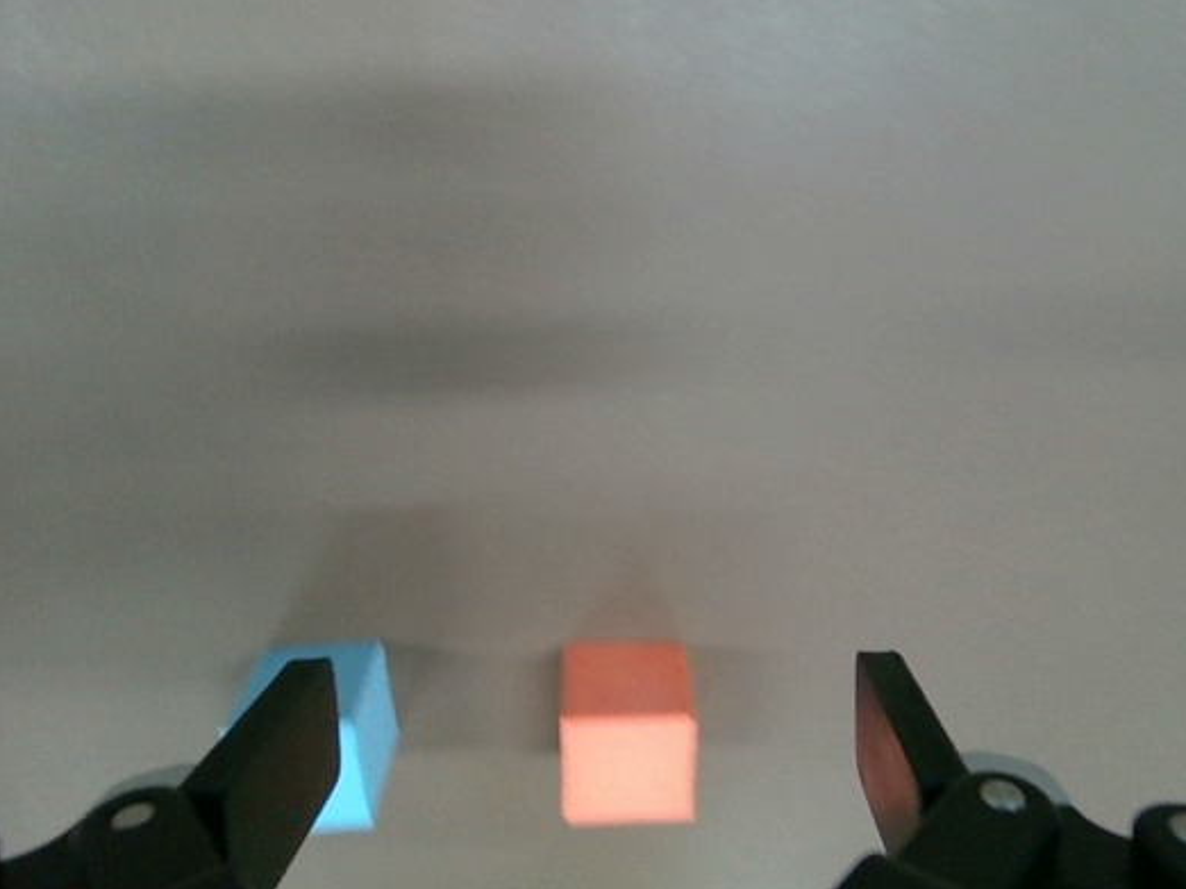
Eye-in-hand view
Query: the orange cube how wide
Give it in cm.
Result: 6.4 cm or so.
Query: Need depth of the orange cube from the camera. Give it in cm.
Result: Depth: 40.6 cm.
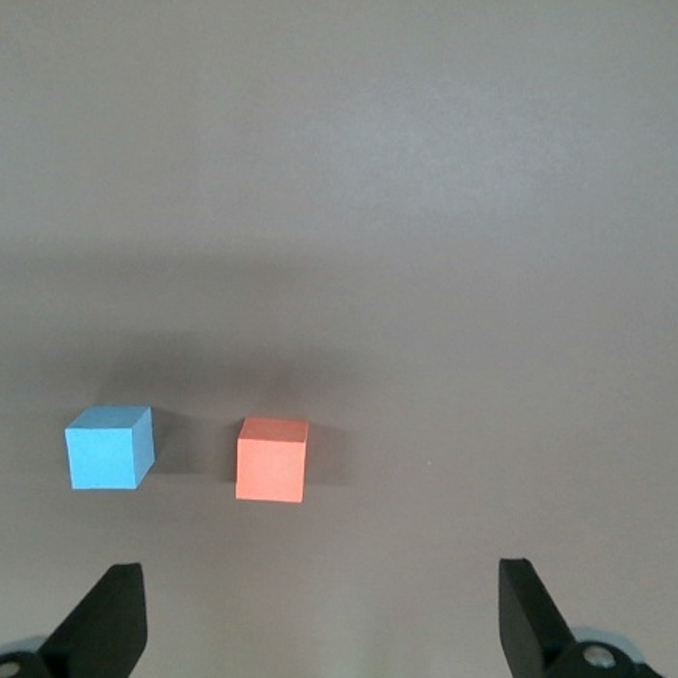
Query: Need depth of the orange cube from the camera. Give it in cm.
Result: Depth: 55.0 cm.
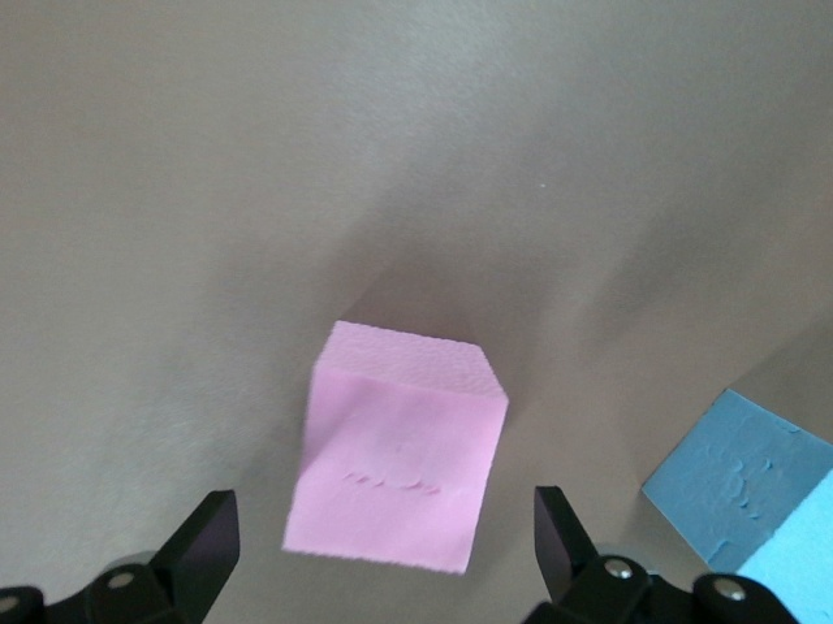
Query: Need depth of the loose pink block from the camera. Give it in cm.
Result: Depth: 15.6 cm.
